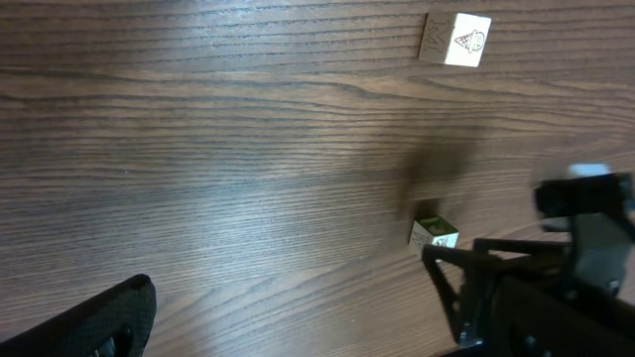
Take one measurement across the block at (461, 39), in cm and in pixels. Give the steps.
Physical size ~ 4.0 cm
Edges: (423, 33), (484, 43)
Size in the image = sqrt((484 - 423)**2 + (43 - 33)**2) = 62 px
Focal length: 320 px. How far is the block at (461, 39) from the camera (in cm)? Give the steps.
Distance = focal length * physical size / size in the image = 320 * 4.0 / 62 = 20.6 cm
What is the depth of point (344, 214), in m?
0.27
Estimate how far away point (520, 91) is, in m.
0.28
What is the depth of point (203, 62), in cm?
18.2
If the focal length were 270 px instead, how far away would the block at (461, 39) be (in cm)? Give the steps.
Distance = focal length * physical size / size in the image = 270 * 4.0 / 62 = 17.4 cm
